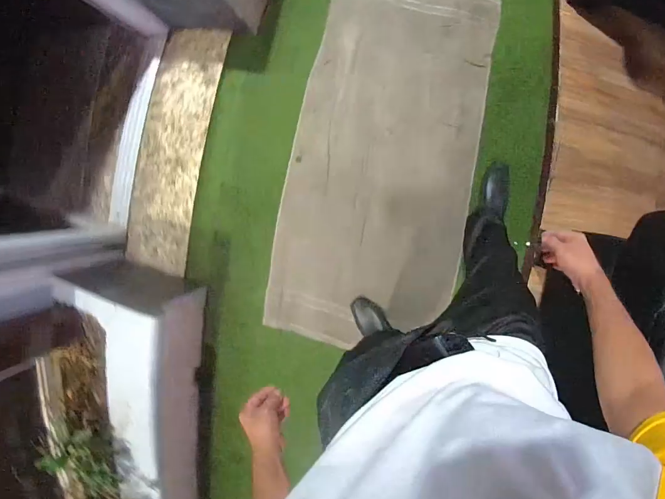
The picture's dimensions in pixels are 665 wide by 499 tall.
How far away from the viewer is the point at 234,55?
1268 millimetres

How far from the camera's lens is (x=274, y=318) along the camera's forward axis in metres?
1.38

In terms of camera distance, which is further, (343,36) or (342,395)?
(343,36)

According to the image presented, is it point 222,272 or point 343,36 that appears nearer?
point 343,36

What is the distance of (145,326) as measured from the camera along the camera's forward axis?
3.199ft

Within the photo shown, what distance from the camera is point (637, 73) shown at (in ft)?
3.59

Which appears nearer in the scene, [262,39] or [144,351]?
[144,351]

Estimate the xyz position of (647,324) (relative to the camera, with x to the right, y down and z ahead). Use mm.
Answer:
(603, 177, 562)

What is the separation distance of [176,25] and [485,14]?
1.18 m

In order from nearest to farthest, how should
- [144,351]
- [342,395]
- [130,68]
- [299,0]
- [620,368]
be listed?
1. [620,368]
2. [342,395]
3. [144,351]
4. [299,0]
5. [130,68]

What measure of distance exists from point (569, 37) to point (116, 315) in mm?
1832

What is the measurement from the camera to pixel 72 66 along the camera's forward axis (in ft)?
4.48

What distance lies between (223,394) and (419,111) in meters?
1.30

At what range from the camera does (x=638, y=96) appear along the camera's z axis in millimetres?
1114

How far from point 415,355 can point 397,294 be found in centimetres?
81.2

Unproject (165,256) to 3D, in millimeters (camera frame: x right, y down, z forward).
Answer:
(-638, 44, 1393)

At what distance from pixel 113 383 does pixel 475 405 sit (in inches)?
42.46

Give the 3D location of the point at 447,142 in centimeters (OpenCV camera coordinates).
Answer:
(39.6, -36.2, 125.3)

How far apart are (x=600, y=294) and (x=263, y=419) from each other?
55.6cm

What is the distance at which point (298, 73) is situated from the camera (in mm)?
1272

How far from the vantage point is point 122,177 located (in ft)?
4.49

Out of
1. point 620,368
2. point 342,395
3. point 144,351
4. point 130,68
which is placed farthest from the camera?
point 130,68

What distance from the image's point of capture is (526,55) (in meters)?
1.13
